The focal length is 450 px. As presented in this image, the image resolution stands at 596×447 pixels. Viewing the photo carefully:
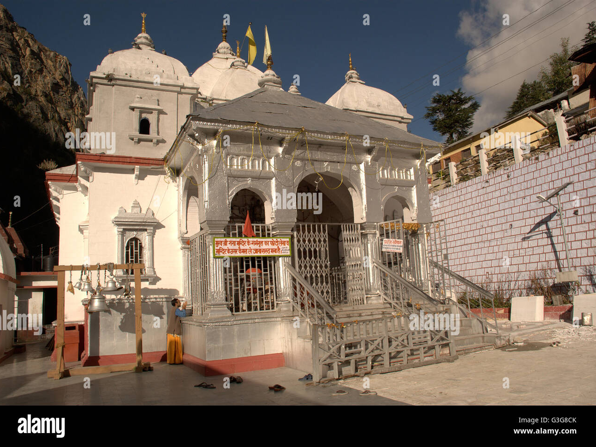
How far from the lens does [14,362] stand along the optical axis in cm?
1304

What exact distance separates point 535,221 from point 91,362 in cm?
1501

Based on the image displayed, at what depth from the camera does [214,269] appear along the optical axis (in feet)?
32.2

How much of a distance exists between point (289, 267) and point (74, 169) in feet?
29.0

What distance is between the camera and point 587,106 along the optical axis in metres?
19.8

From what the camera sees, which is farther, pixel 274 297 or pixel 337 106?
pixel 337 106

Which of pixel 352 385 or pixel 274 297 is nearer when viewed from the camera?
pixel 352 385

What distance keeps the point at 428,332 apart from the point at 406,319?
0.49m

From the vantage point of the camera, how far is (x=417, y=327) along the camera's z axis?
919 cm

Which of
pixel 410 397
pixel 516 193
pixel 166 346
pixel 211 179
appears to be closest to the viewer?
pixel 410 397

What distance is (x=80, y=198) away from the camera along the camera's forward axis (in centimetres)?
1434

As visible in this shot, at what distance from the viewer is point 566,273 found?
44.3 feet

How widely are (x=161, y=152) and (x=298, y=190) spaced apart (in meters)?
4.59

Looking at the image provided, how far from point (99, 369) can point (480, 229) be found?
1528 cm

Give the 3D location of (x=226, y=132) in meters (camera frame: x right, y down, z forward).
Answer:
(-1.62, -2.07, 10.13)

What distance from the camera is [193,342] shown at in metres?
10.3

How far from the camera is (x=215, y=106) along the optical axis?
10972mm

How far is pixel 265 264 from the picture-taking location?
477 inches

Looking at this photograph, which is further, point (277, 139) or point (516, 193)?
point (516, 193)

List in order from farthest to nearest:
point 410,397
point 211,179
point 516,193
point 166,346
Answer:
point 516,193 > point 166,346 > point 211,179 > point 410,397

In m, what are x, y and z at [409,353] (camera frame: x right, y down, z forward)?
(2.22, 2.58, 8.86)

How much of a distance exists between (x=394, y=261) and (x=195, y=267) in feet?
19.8

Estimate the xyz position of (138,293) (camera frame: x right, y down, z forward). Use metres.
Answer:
(-3.74, 1.65, 10.50)
